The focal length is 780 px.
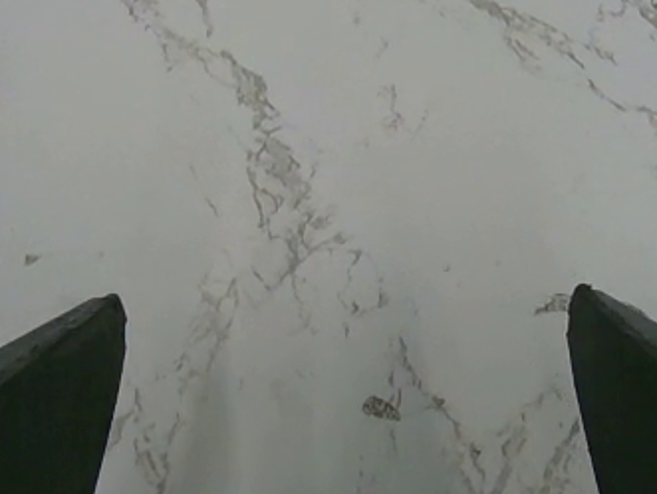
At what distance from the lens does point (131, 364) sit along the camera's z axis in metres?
0.221

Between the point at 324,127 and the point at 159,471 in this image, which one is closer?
the point at 159,471

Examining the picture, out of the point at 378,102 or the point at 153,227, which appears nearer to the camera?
the point at 153,227

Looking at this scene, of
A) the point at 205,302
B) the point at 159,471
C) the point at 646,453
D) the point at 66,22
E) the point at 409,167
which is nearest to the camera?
the point at 646,453

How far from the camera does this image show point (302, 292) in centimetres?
23.1

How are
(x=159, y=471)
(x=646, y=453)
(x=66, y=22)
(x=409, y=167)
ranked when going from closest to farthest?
(x=646, y=453) → (x=159, y=471) → (x=409, y=167) → (x=66, y=22)

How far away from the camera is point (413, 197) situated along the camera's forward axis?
245 millimetres

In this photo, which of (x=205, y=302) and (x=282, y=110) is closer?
(x=205, y=302)

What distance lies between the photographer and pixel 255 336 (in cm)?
22.4

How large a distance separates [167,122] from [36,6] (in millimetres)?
75

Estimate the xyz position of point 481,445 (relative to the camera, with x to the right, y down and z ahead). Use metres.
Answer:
(0.041, 0.053, 0.210)

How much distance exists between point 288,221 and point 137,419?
0.239 feet

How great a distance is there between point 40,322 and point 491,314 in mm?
130

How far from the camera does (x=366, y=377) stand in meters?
0.218

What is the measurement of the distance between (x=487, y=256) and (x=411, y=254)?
2.3 cm

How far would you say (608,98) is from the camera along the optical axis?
26.3 cm

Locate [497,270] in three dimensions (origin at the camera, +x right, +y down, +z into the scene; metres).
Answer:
(0.051, 0.007, 0.233)

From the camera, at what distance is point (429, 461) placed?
0.208 metres

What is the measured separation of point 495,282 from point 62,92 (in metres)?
0.158

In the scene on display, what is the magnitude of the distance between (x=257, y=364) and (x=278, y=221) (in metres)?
0.046

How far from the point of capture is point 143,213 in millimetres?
244

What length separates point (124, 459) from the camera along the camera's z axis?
0.209 m

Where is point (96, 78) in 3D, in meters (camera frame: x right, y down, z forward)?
(-0.080, -0.058, 0.268)
